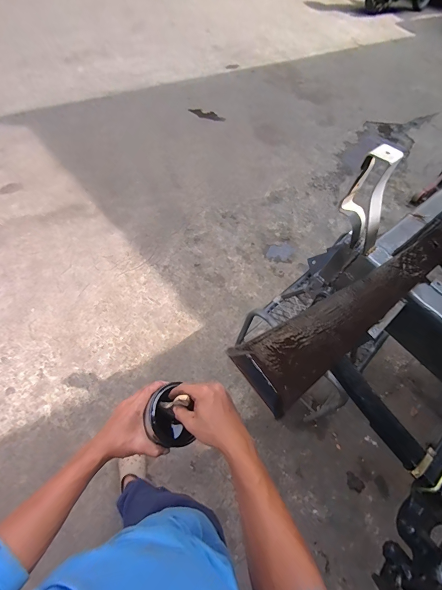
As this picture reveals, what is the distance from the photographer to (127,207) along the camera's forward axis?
2.107 metres

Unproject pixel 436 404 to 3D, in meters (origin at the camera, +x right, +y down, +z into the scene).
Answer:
(1.090, 0.553, 1.479)

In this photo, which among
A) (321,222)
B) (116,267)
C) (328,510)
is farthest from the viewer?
(321,222)

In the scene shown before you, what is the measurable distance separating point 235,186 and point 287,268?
0.900m

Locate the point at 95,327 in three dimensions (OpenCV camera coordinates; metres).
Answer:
(-0.682, 0.176, 1.589)

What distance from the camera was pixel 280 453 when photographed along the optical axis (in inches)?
50.67

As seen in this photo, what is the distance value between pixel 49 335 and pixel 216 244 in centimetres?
112.7

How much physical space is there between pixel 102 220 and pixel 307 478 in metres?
1.909

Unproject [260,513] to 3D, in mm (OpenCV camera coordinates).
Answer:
(46, 253, 338)

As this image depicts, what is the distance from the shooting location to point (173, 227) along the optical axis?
6.720ft

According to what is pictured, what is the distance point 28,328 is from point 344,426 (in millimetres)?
1669

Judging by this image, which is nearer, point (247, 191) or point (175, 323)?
point (175, 323)

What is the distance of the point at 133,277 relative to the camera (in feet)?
5.805

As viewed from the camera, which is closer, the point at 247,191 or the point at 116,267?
the point at 116,267

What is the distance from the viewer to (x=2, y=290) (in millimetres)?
1683

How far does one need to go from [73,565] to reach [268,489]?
9.31 inches

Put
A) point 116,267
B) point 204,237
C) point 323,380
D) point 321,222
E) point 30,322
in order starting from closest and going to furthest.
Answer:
point 323,380, point 30,322, point 116,267, point 204,237, point 321,222

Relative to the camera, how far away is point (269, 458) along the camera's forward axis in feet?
4.189

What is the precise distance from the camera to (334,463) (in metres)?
1.284

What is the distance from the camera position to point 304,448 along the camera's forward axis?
1287 millimetres

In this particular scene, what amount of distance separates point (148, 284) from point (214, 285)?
1.300 feet

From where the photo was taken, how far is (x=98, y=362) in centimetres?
147.0

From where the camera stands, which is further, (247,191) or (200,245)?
(247,191)
